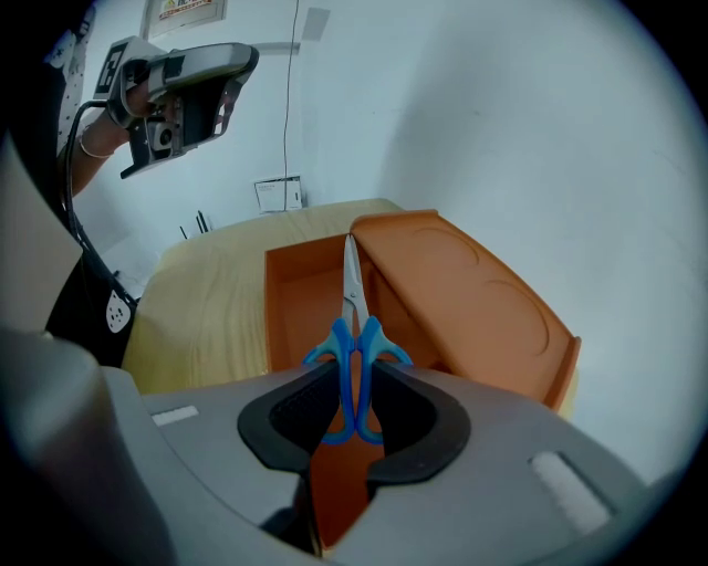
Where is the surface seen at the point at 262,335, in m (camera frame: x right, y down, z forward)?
(-0.101, 0.061, 0.161)

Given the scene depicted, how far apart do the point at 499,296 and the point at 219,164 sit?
131.0 centimetres

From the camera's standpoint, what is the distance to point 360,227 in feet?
0.642

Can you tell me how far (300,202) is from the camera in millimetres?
1006

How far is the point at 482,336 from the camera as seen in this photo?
0.341 ft

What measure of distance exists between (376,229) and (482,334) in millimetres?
154

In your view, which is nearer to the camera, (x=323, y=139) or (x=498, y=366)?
(x=498, y=366)

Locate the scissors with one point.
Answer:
(355,371)

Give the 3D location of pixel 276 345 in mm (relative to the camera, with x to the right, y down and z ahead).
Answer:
(-61, 50, 114)

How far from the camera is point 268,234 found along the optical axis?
0.997ft

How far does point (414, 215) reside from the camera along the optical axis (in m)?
0.214

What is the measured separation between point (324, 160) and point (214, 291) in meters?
0.850

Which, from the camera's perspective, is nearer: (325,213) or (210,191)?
(325,213)

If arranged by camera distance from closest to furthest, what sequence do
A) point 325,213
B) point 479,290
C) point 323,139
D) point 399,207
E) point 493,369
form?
point 493,369 < point 479,290 < point 325,213 < point 399,207 < point 323,139

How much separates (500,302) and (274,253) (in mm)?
235

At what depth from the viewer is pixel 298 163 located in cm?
90.1

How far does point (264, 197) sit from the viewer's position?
0.956 metres

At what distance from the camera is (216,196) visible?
32.33 inches
